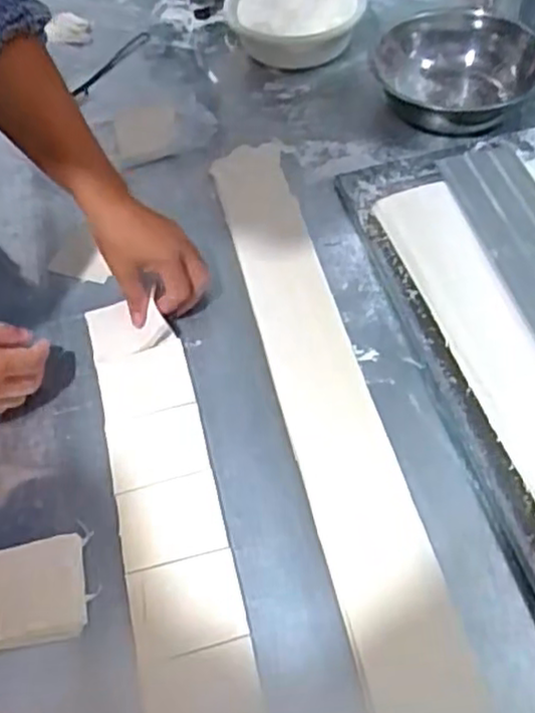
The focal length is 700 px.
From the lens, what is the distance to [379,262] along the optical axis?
2.548ft

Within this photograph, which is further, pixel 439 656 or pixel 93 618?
pixel 93 618

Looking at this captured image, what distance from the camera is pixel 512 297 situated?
70.0 centimetres

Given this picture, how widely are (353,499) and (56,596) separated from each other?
0.835 ft

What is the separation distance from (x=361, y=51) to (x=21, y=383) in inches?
28.72

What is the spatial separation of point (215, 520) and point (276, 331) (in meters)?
0.217

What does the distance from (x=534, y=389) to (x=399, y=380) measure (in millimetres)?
125

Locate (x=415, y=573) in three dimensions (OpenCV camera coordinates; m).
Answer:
(0.117, 0.172, 0.542)

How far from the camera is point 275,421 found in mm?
670

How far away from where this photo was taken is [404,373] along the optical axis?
68.3cm

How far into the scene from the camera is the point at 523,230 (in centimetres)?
73.4

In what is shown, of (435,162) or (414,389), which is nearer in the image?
(414,389)

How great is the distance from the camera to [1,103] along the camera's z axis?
683 millimetres

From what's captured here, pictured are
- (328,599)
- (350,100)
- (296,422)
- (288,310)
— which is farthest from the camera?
(350,100)

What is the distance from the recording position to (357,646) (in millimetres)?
530

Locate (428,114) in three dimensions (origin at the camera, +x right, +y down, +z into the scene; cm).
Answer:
(20.4, -30.4, 90.6)

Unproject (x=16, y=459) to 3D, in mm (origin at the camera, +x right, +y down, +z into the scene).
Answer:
(-247, 103, 699)

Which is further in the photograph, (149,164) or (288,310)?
(149,164)

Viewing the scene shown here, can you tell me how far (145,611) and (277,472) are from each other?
165mm

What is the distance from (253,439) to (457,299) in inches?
9.87

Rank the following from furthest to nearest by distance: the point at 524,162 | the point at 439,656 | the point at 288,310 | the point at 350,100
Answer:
the point at 350,100
the point at 524,162
the point at 288,310
the point at 439,656

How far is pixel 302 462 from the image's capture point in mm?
632

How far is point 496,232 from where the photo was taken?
0.742 metres
